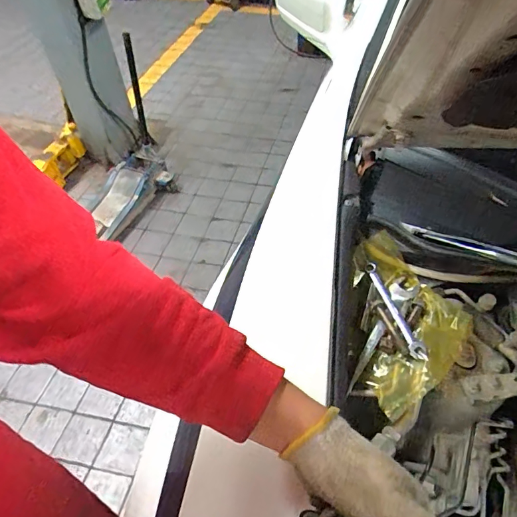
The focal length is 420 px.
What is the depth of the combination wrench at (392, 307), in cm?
56.0
